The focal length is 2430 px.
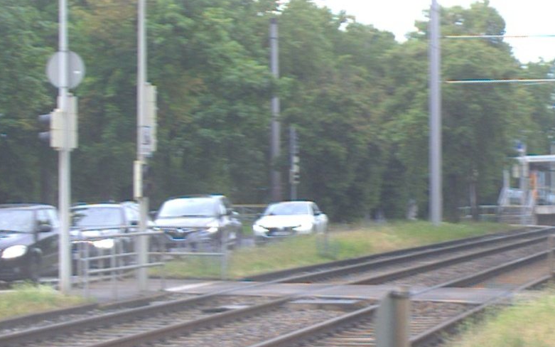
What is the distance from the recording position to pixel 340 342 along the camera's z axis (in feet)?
94.8

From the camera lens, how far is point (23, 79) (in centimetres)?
5807

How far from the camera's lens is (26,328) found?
3040 centimetres

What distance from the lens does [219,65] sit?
76.3 meters

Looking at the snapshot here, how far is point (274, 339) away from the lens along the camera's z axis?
1196 inches

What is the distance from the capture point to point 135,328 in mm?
32484
